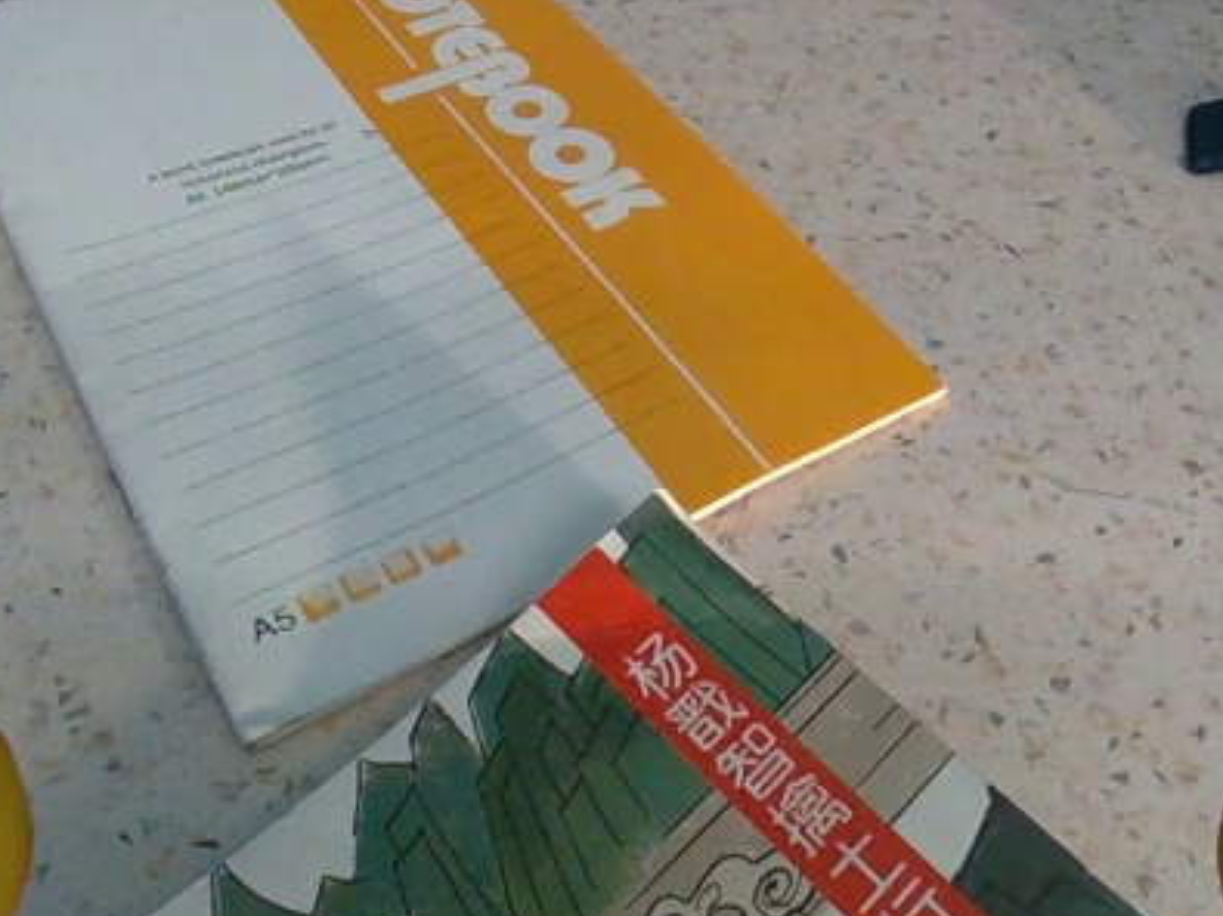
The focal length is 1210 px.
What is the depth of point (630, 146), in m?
0.27
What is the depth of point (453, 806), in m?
0.16
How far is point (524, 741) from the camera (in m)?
0.17
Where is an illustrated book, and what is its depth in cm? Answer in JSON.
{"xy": [760, 861], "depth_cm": 15.5}
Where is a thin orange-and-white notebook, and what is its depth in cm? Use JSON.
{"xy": [419, 304], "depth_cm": 23.1}
